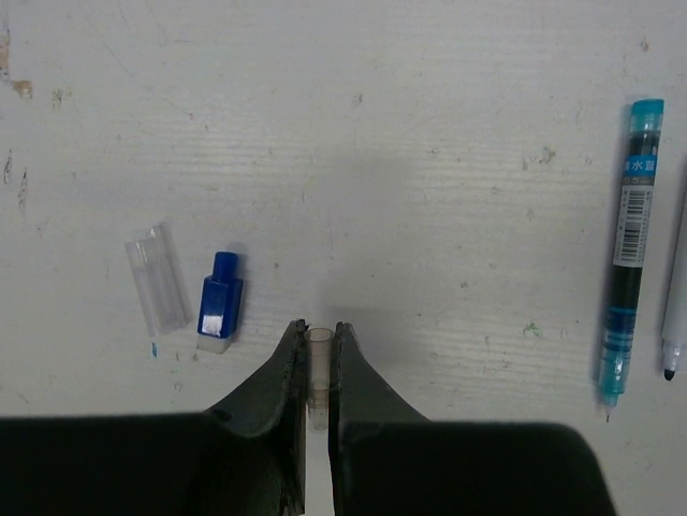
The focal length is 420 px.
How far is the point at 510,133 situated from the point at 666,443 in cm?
14.2

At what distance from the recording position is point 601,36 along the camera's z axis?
5.85 inches

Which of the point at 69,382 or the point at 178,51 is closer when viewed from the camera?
the point at 178,51

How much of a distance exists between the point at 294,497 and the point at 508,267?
113 millimetres

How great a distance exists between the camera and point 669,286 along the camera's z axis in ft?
0.53

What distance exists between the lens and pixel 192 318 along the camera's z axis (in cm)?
17.6

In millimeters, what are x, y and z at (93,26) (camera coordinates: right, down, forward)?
(-100, -91, 161)

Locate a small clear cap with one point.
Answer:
(318, 349)

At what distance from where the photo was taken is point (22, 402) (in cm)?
18.9

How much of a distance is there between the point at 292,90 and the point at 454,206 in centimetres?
7.6

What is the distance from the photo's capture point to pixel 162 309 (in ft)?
0.57

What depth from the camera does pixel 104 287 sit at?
0.581 feet

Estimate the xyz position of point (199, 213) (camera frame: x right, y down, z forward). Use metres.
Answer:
(-0.061, -0.019, 0.169)

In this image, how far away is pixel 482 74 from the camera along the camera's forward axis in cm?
15.3

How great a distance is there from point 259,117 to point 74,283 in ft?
0.35

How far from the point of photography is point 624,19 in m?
0.15

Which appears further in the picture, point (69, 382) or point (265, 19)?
point (69, 382)

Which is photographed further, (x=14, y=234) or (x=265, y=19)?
(x=14, y=234)
